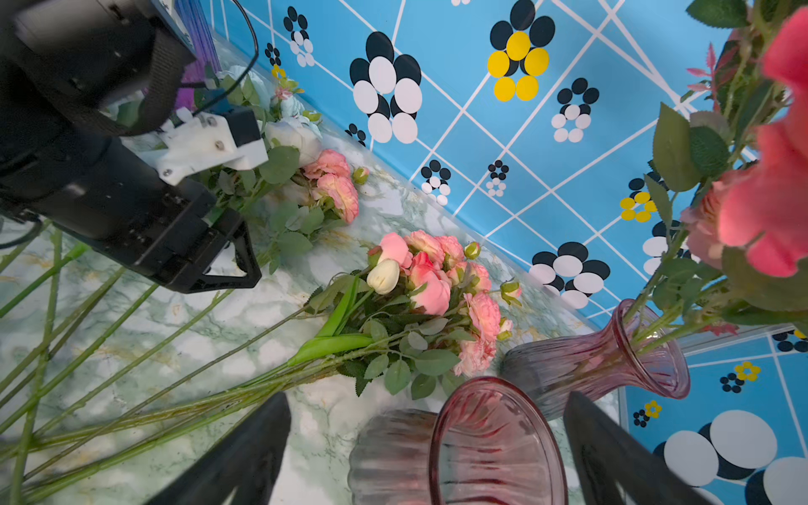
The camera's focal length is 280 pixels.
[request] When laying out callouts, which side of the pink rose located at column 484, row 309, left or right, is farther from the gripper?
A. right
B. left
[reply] A. right
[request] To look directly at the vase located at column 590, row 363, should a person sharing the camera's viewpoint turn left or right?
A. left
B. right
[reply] B. right
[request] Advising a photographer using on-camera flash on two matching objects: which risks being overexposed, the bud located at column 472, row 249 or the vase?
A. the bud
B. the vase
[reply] B. the vase
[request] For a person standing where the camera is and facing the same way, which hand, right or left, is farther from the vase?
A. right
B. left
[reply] B. left
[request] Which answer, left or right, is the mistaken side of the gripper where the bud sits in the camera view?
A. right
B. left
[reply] B. left
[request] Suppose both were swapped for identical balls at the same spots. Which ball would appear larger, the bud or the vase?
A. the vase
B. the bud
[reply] A. the vase
